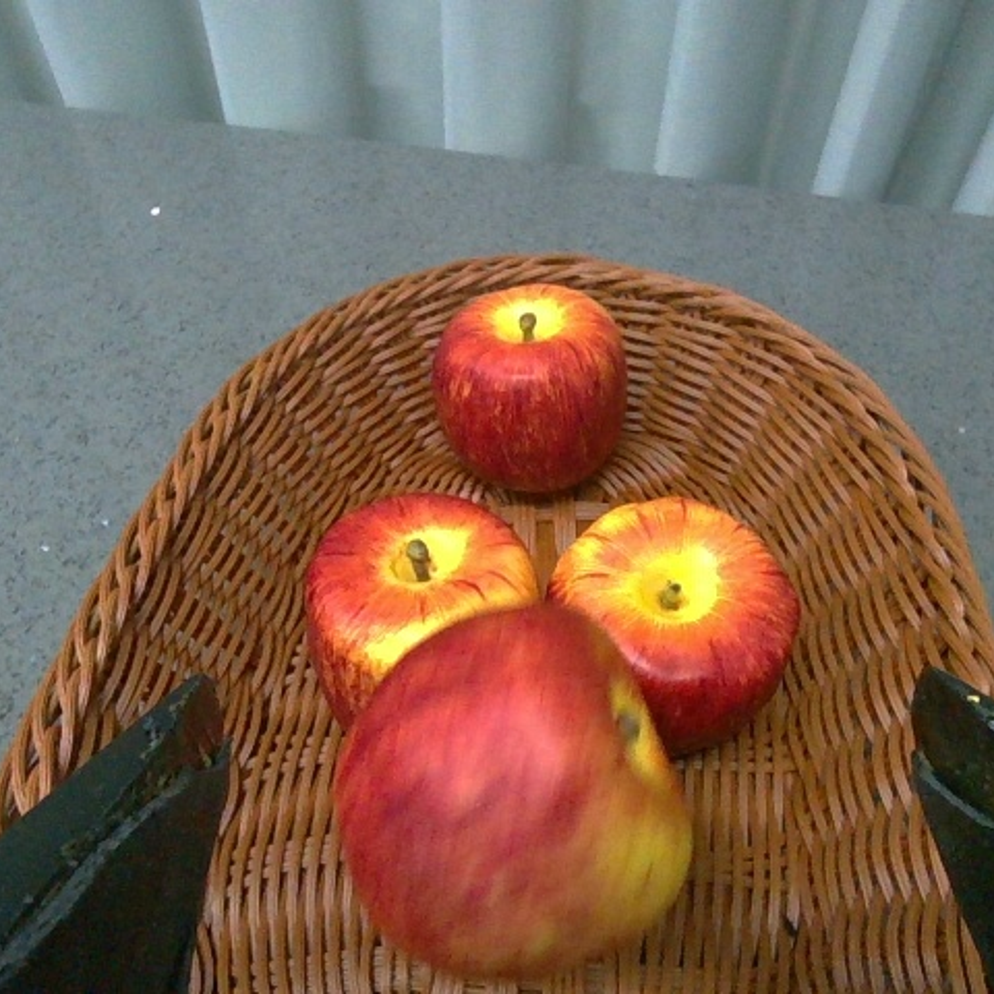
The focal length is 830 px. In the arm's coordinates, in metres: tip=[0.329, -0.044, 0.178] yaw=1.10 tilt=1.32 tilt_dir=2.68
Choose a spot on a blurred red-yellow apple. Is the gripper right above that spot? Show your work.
Blurred red-yellow apple: pixel (508, 796)
Where the gripper would land: (527, 841)
Gap right in the image: about -0.003 m
Gap up in the image: about 0.006 m
Image right, in the arm's axes = (cos(yaw), sin(yaw)) = (cos(1.10), sin(1.10)) = (0.454, 0.891)
Image up, in the arm's axes = (-sin(yaw), cos(yaw)) = (-0.891, 0.454)
Move = gap right * image right + gap up * image up = -0.003 * (0.454, 0.891) + 0.006 * (-0.891, 0.454) = (-0.007, 0.000) m
Target = tip + move = (0.329, -0.044) + (-0.007, 0.000) = (0.322, -0.044) m
Distance to move = sqrt((-0.007)^2 + 0.000^2) = 0.007 m
Lined up (within 0.02 m)? 0.007 < 0.02, so yes
